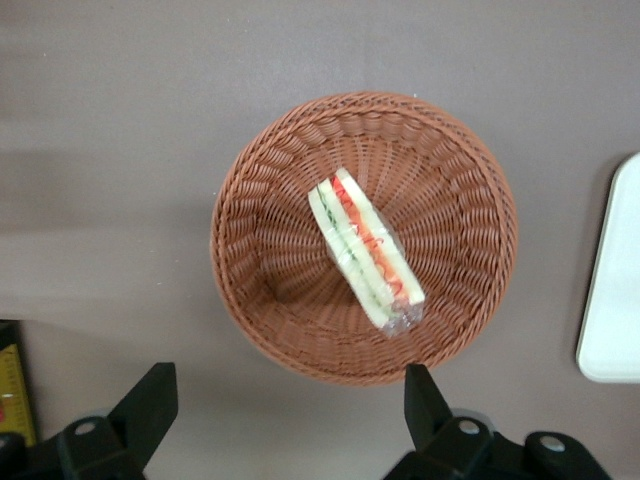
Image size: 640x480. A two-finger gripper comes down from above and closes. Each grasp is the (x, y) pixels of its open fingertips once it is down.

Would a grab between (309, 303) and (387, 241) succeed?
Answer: No

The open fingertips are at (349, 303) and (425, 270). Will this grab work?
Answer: Yes

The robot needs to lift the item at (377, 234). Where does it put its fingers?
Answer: [[332, 292], [417, 234]]

